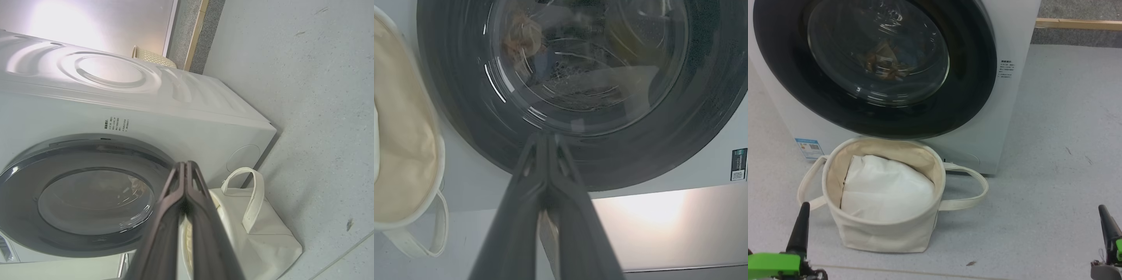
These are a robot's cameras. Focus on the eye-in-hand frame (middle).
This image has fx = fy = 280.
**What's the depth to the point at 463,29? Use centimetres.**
40.9 cm

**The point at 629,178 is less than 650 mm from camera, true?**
yep

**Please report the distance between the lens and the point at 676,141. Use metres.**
0.441 m

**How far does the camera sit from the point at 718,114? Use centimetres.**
40.9 cm

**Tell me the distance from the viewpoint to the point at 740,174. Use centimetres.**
48.2 cm

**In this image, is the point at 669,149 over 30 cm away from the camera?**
yep

